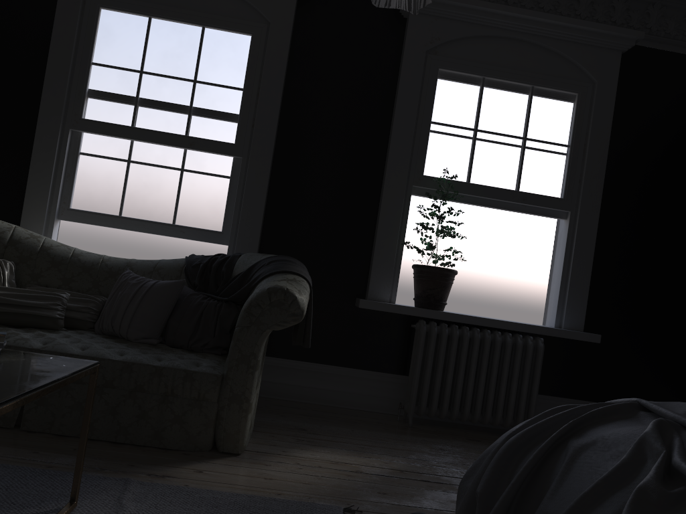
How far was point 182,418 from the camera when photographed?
3.19 m

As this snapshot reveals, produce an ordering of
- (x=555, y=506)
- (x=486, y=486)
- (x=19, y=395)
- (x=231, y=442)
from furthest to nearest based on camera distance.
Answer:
(x=231, y=442) → (x=486, y=486) → (x=555, y=506) → (x=19, y=395)

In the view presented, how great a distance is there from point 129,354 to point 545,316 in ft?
12.1

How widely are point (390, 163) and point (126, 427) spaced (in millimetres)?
2868

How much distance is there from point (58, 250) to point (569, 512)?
12.0 ft

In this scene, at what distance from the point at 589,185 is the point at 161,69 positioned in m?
3.66

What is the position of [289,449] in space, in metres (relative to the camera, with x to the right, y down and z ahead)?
(-0.32, 1.06, 3.47)

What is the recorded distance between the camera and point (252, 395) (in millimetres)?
3242

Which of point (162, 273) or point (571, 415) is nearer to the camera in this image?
point (571, 415)

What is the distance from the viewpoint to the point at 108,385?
10.4 feet

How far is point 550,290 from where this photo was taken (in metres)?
5.38

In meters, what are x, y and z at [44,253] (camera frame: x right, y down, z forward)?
(-2.07, -0.10, 4.12)

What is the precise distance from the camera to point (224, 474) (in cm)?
289

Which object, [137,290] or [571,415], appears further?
[137,290]

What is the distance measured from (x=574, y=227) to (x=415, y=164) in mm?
1458

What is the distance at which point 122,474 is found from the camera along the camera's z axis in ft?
8.84

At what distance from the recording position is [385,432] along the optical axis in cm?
426

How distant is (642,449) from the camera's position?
1.88m

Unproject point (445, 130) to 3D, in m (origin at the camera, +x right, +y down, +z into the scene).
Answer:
(0.85, -1.16, 4.96)

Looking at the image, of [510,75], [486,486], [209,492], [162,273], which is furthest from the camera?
[510,75]

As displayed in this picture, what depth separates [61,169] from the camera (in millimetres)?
4676

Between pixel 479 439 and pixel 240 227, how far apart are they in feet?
8.12
